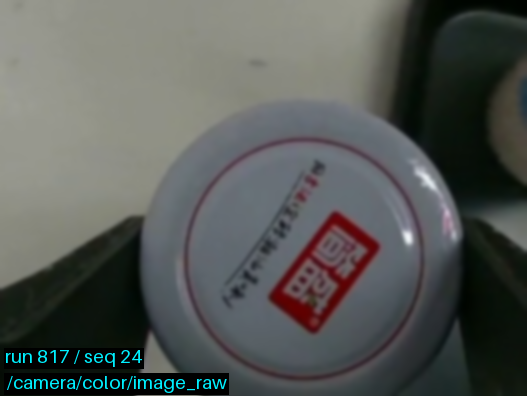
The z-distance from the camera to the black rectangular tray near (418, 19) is 0.271 meters.
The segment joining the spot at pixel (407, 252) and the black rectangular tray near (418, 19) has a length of 0.166 meters.
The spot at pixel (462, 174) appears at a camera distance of 0.284 meters.
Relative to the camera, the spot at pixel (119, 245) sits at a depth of 0.128 meters.
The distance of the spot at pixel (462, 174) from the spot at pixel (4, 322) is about 0.223 meters.
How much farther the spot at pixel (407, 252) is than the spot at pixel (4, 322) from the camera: 0.036 meters.
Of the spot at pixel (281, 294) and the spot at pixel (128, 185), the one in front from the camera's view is the spot at pixel (281, 294).
